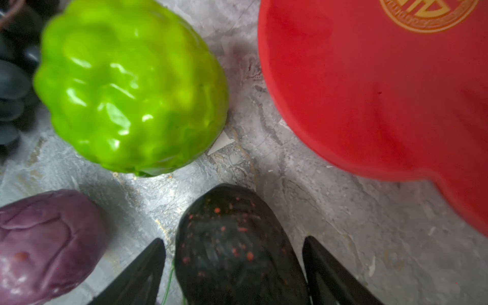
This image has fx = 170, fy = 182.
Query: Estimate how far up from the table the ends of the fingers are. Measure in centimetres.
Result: 2.3 cm
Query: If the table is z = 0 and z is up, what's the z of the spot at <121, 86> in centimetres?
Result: 6.7 cm
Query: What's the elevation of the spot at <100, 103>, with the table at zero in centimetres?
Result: 6.7 cm
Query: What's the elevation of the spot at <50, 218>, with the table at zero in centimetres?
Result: 3.8 cm
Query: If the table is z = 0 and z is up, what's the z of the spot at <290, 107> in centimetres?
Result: 5.1 cm
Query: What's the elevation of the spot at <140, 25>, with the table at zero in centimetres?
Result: 6.4 cm
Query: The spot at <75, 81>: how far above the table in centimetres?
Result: 6.9 cm
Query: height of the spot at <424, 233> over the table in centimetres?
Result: 0.0 cm
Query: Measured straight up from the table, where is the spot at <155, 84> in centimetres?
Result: 6.4 cm
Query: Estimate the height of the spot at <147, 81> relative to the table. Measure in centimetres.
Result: 6.5 cm
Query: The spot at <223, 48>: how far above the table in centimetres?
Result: 0.0 cm
